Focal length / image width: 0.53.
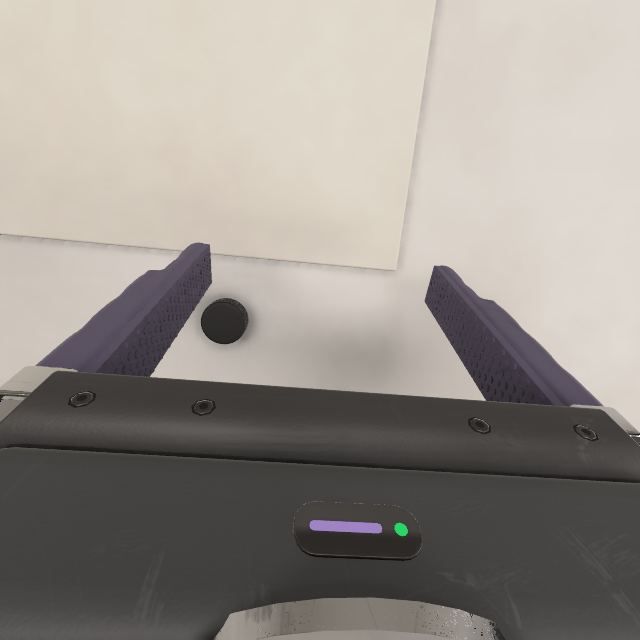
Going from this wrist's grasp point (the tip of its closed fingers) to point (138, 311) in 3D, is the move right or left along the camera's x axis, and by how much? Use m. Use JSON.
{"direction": "left", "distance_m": 0.065}

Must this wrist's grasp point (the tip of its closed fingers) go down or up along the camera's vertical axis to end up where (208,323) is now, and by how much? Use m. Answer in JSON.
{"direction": "down", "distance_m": 0.030}

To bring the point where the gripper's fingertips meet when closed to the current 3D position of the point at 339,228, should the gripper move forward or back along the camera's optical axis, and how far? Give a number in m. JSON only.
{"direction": "forward", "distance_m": 0.056}

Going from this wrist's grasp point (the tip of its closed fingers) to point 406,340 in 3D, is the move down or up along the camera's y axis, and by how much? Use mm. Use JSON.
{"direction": "down", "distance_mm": 44}

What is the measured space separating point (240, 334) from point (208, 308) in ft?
0.100

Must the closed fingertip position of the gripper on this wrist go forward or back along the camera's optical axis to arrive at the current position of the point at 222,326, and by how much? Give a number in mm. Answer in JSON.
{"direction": "forward", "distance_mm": 59}

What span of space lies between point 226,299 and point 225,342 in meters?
0.033

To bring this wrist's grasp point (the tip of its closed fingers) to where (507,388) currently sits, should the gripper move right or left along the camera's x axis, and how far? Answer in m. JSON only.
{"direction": "right", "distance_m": 0.066}

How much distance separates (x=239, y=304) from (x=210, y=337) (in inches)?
1.32

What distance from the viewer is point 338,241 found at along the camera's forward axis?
26.5 cm

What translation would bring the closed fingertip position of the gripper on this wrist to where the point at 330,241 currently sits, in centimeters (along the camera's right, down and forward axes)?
(0.7, -3.2, 5.8)

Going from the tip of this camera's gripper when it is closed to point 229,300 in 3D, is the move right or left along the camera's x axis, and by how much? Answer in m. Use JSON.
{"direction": "left", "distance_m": 0.071}

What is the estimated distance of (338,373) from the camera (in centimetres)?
29.6

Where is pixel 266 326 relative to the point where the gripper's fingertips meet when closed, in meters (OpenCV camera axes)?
(-0.045, 0.033, 0.077)

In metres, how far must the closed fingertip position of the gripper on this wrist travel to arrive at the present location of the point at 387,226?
0.087

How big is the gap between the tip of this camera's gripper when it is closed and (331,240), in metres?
0.067

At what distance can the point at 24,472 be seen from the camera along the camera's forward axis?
2.15 inches

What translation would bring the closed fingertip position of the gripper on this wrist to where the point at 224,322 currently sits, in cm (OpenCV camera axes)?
(-7.4, 2.9, 5.8)

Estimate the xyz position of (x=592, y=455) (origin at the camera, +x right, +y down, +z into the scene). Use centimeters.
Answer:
(5.5, 2.8, 7.1)

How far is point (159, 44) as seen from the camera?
22.9cm
